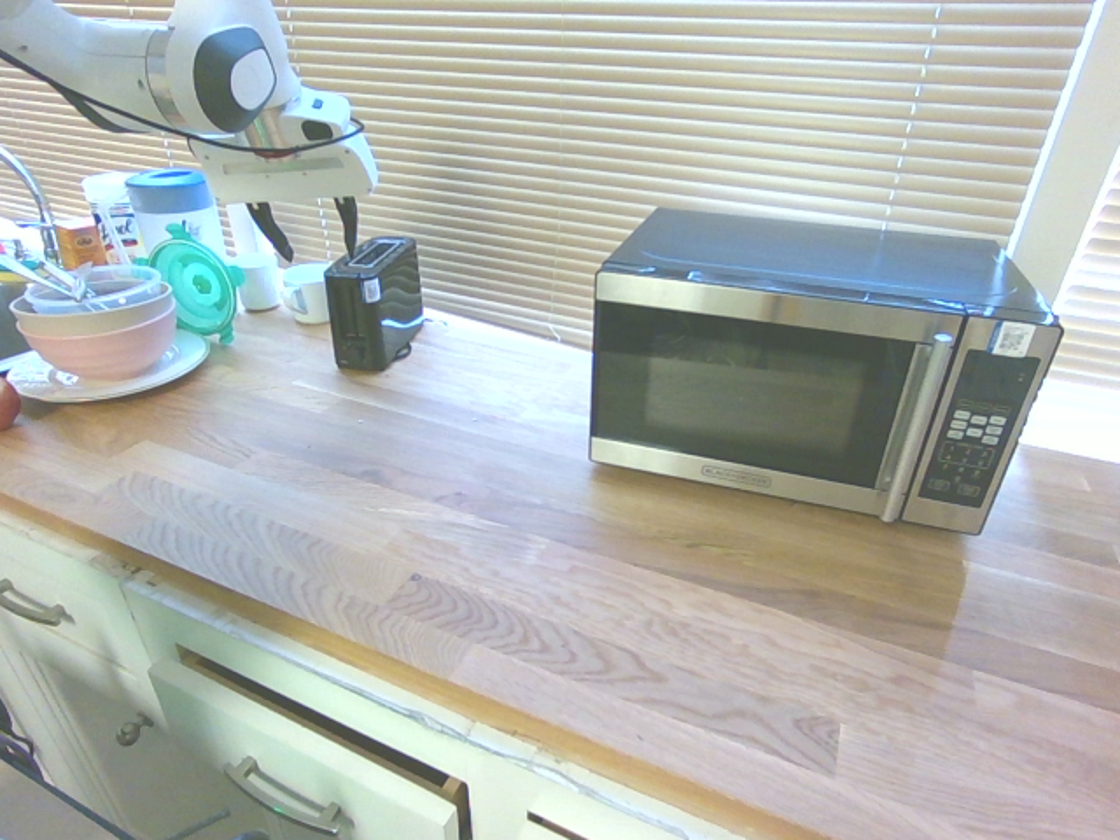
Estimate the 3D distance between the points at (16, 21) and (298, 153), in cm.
34.3
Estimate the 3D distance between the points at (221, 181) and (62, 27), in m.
0.23
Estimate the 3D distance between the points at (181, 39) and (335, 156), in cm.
20.7
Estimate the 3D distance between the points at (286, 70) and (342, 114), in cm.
6.7
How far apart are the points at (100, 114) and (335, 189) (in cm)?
24.2
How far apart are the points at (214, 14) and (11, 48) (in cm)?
16.3
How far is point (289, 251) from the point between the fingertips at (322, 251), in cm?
4.2
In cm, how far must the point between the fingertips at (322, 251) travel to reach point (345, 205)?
9.2
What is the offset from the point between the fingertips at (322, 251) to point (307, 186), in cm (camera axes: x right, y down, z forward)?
1.4, -5.4, -9.7
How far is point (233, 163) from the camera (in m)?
0.80
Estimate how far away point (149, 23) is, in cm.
63.1
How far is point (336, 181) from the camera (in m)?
0.82
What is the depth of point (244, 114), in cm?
65.6
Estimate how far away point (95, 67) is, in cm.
62.5
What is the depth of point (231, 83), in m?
0.63
